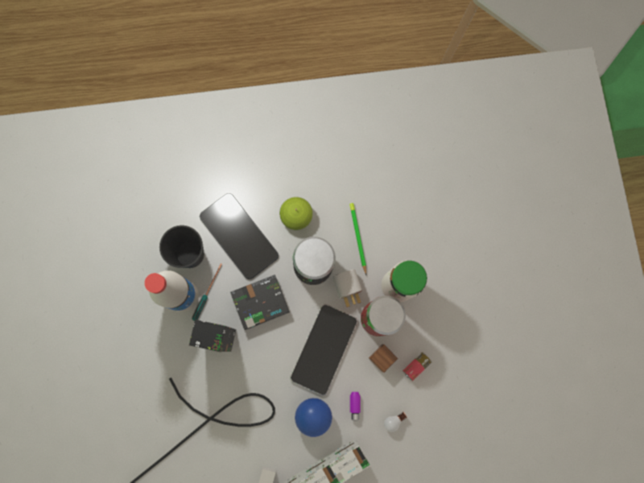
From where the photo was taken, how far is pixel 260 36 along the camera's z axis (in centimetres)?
224.7

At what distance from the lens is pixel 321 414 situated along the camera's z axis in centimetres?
109.9

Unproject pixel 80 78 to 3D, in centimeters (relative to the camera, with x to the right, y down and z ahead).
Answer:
(-83.3, -56.1, 219.9)

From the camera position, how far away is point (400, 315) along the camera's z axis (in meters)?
1.07

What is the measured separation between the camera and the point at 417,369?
1.15m

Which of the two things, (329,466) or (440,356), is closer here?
(329,466)

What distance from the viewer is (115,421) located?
114.6cm

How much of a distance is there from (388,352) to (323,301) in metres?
0.15

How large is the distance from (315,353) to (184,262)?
0.30 metres

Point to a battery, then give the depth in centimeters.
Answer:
(417, 366), 115.4 centimeters

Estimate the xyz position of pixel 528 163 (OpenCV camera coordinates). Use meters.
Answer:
(0.405, -0.152, 1.253)

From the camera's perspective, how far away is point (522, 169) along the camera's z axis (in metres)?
1.25

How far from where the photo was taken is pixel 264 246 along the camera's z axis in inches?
47.24

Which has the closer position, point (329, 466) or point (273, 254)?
point (329, 466)

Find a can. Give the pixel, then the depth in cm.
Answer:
(313, 260), 109.6 cm

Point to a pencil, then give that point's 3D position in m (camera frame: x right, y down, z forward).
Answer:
(358, 237), at (0.069, -0.008, 1.209)

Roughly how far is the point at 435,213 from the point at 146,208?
552 mm

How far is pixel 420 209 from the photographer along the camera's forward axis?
4.036 feet

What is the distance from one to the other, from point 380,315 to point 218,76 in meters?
1.42

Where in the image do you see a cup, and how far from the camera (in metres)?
(182, 247), 1.199 metres

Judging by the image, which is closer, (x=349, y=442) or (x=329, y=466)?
(x=329, y=466)
